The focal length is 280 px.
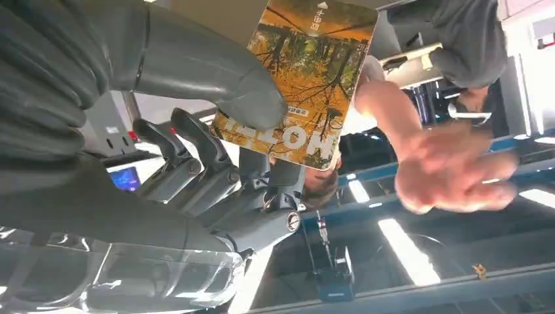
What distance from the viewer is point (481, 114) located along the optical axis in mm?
2049

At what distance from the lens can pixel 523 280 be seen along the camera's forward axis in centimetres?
229.4

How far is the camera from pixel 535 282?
2.281m

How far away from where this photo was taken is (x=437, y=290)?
2.379m

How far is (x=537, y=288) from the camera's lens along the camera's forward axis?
7.480 ft

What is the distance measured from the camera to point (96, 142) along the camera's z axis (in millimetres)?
1257
